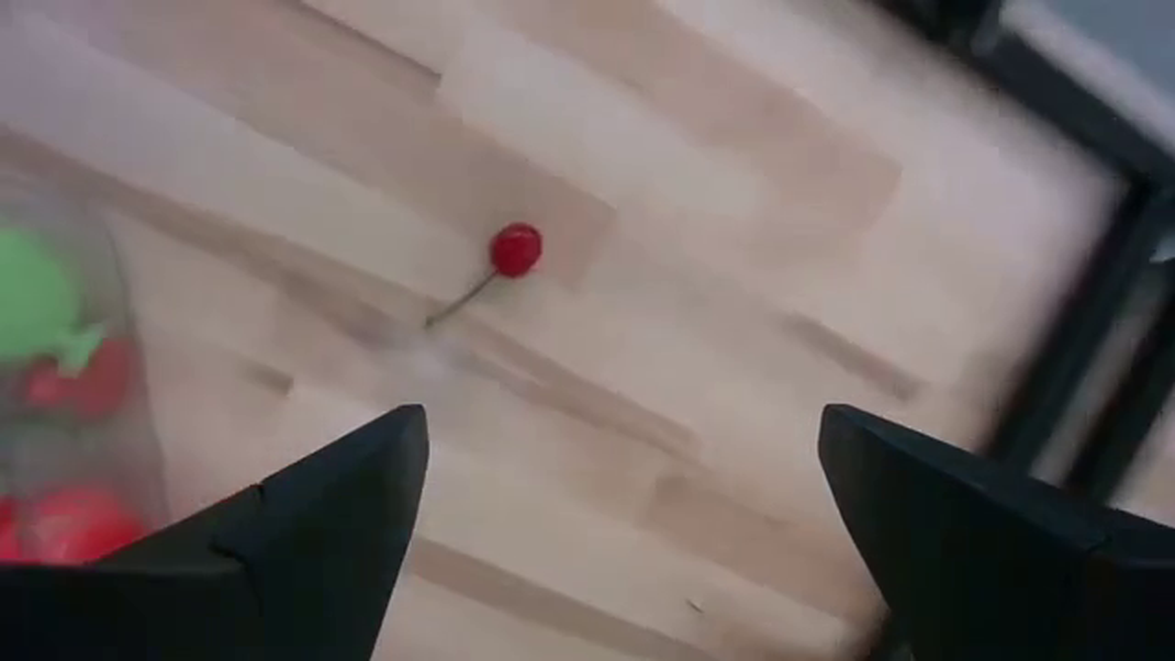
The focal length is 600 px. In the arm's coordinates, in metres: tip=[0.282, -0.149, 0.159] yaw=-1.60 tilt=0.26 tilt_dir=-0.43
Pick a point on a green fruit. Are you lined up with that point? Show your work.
Green fruit: pixel (39, 291)
Going straight down, the gripper lands at: (571, 322)
Offset right in the image: about -0.199 m
Offset up in the image: about 0.018 m
Image right, in the arm's axes = (cos(yaw), sin(yaw)) = (cos(-1.60), sin(-1.60)) = (-0.029, -1.000)
Image up, in the arm's axes = (-sin(yaw), cos(yaw)) = (1.000, -0.029)
Move = offset right * image right + offset up * image up = -0.199 * (-0.029, -1.000) + 0.018 * (1.000, -0.029) = (0.024, 0.198) m
Target = tip + move = (0.282, -0.149) + (0.024, 0.198) = (0.306, 0.049) m
Length of the move = sqrt(0.024^2 + 0.198^2) = 0.199 m
Lined up (within 0.02 m)? 0.199 >= 0.02, so no
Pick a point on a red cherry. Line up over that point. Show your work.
Red cherry: pixel (516, 246)
Going straight down, the gripper lands at: (571, 322)
Offset right in the image: about -0.025 m
Offset up in the image: about 0.035 m
Image right, in the arm's axes = (cos(yaw), sin(yaw)) = (cos(-1.60), sin(-1.60)) = (-0.029, -1.000)
Image up, in the arm's axes = (-sin(yaw), cos(yaw)) = (1.000, -0.029)
Move = offset right * image right + offset up * image up = -0.025 * (-0.029, -1.000) + 0.035 * (1.000, -0.029) = (0.036, 0.024) m
Target = tip + move = (0.282, -0.149) + (0.036, 0.024) = (0.318, -0.125) m
Length of the move = sqrt(0.036^2 + 0.024^2) = 0.043 m
Lined up before the move (within 0.02 m)? 0.043 >= 0.02, so no
